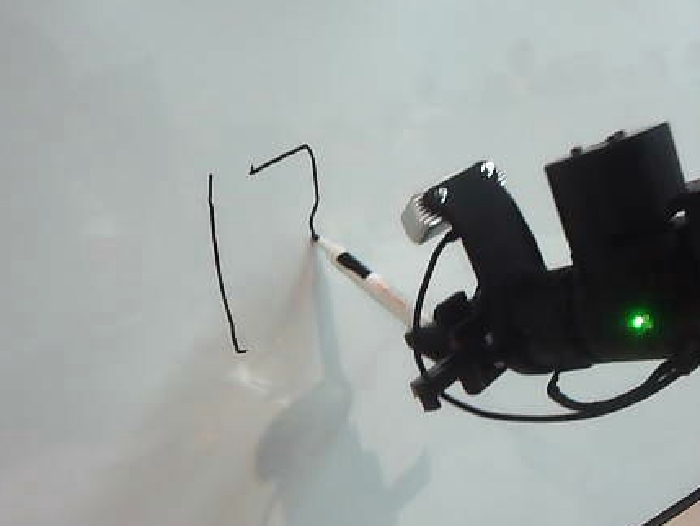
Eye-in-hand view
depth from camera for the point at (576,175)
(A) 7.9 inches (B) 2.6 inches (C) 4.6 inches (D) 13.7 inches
D
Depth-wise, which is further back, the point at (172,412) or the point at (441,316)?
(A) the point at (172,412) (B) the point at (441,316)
A
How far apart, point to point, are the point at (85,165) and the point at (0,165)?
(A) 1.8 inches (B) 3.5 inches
A
